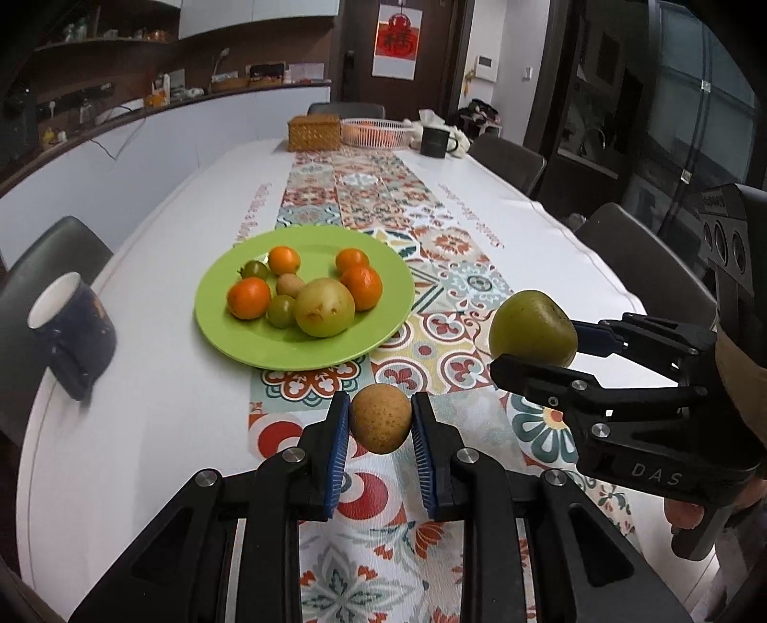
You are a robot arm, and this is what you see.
Prompt: Suppose the picture is shown in a mirror. Does the apple then appear on the right?
a) no
b) yes
Response: a)

Prompt: So that the arms' paths don't cross, which object should the right-hand arm in the image handle, the small tan-brown fruit seen at [380, 419] or the apple?
a) the small tan-brown fruit
b) the apple
Response: b)

Prompt: Which statement about distance from the camera is false: the small tan-brown fruit seen at [380, 419] is nearer or the yellow-green pear is nearer?
a) the small tan-brown fruit is nearer
b) the yellow-green pear is nearer
Response: b)

Prompt: Is there more horizontal room between the green plate seen at [239, 335] and the left edge of the photo than between it and the right edge?
a) no
b) yes
Response: a)

Prompt: If the small tan-brown fruit seen at [380, 419] is ranked as less distant from the camera than the black mug, is that ranking correct or wrong?
a) correct
b) wrong
Response: a)

Prompt: Does the yellow-green pear fail to be nearer the camera than the apple?
a) yes
b) no
Response: a)

